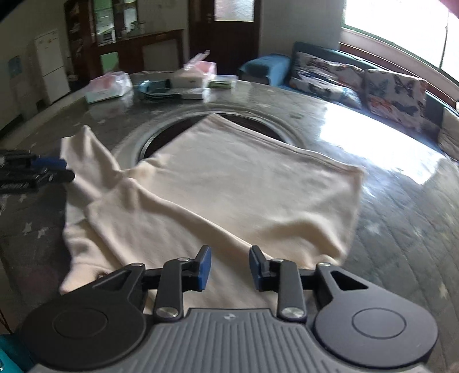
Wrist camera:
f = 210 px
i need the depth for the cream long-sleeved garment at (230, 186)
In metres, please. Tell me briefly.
The cream long-sleeved garment at (230, 186) sits 0.259 metres from the camera.
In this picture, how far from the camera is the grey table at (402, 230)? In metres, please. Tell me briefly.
The estimated depth of the grey table at (402, 230) from the camera is 0.215 metres.
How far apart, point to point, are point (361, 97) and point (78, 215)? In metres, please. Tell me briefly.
The straight-line distance between point (361, 97) and point (78, 215) is 1.952 metres.
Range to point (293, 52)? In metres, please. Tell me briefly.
The distance from the camera to point (293, 52) is 1.526 metres.
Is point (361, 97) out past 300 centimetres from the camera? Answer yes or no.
no
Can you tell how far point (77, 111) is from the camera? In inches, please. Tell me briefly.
Along the camera's viewing axis, point (77, 111) is 18.0 inches out.
